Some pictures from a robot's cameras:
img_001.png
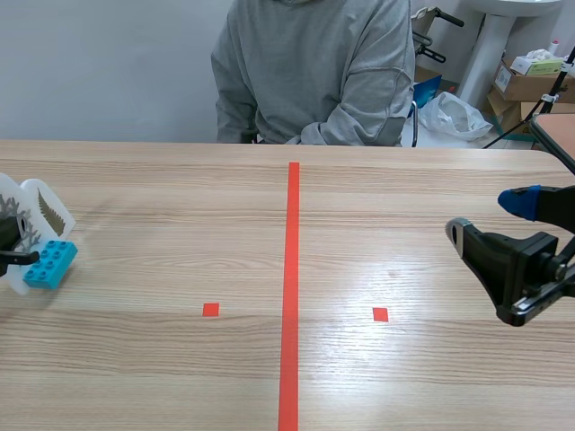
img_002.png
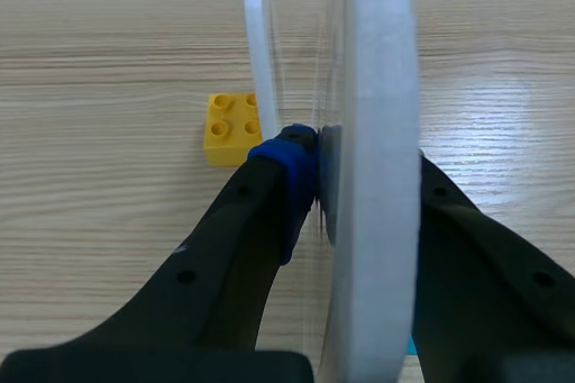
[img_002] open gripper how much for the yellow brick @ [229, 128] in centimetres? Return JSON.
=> {"estimate_cm": 2.7}
